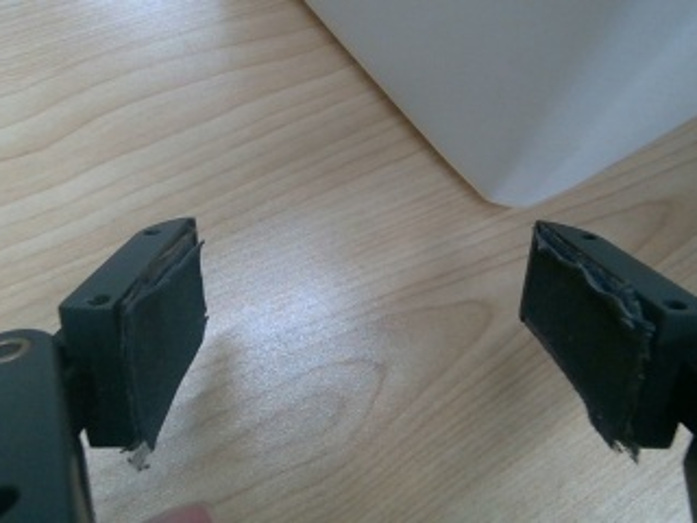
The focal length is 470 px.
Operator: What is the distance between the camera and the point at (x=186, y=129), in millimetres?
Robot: Approx. 154 millimetres.
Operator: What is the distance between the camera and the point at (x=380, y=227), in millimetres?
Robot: Approx. 146 millimetres.
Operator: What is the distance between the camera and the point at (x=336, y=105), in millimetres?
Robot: Approx. 166 millimetres.
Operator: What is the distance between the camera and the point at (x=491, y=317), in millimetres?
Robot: Approx. 137 millimetres.
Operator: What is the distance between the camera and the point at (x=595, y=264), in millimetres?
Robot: Approx. 86 millimetres.
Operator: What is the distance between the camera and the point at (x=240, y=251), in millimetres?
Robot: Approx. 137 millimetres.
